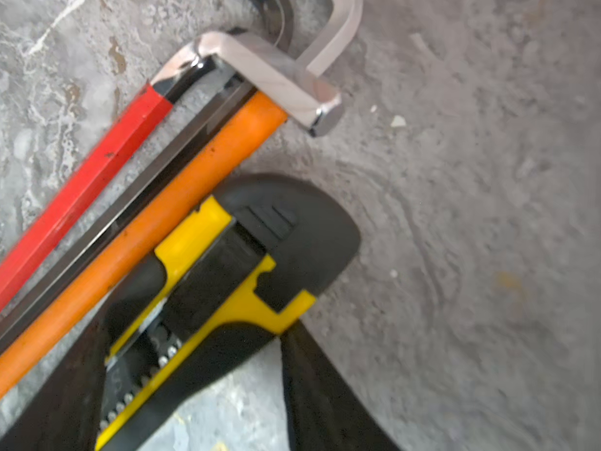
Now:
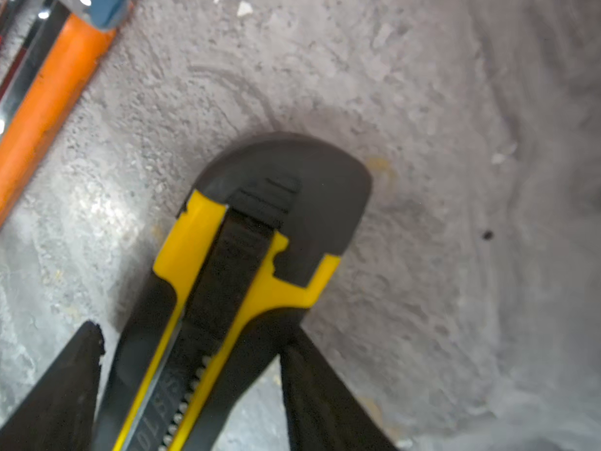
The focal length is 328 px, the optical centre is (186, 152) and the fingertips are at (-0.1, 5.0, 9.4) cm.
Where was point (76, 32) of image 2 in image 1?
[253, 117]
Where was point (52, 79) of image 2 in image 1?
[222, 153]
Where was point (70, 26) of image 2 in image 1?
[247, 110]
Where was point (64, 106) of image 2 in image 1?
[223, 177]
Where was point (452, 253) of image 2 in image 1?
[574, 381]
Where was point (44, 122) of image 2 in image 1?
[203, 188]
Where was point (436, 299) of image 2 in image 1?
[554, 424]
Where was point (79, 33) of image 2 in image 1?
[256, 118]
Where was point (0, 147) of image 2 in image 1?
[154, 203]
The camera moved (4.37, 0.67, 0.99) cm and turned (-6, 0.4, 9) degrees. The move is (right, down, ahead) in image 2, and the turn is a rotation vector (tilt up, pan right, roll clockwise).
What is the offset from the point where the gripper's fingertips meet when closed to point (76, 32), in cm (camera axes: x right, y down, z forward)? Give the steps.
In image 1: (253, 117)
Lens distortion: small
With the camera's turn undone = (253, 117) rotated by (6, -0.4, -9) degrees = (243, 72)
Shift in x = 243 - 76 = 167 px
Pixels from centre = 243 - 186 = 57 px
Depth = (focal length * move right - pixels from centre * move ahead) / shift = (328 * 4.37 - 57 * 0.99) / 167 = (1433.36 - 56.43) / 167 = 1376.93 / 167 = 8.2 cm
Right of the camera ~ -2.7 cm
Down from the camera ~ -2.8 cm
From the fingertips = (right, down, depth) - fingertips = (-2.7, -2.8, 8.2) - (-0.1, 5.0, 9.4) = (-2.6, -7.8, -1.2) cm
Between the fingers? no
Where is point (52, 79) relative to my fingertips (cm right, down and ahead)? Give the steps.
In image 1: (222, 153)
Lens distortion: small
With the camera's turn undone = (222, 153) rotated by (6, -0.4, -9) degrees = (217, 113)
Shift in x = 217 - 52 = 165 px
Pixels from centre = 217 - 186 = 31 px
Depth = (focal length * move right - pixels from centre * move ahead) / shift = (328 * 4.37 - 31 * 0.99) / 165 = (1433.36 - 30.69) / 165 = 1402.67 / 165 = 8.5 cm
Right of the camera = (x - centre x) * depth / focal length = (52 - 186) * 8.5 / 328 = -3.5 cm
Down from the camera = (y - centre y) * depth / focal length = (79 - 152) * 8.5 / 328 = -1.9 cm
From the fingertips = (right, down, depth) - fingertips = (-3.5, -1.9, 8.5) - (-0.1, 5.0, 9.4) = (-3.4, -6.9, -0.9) cm
Between the fingers? no
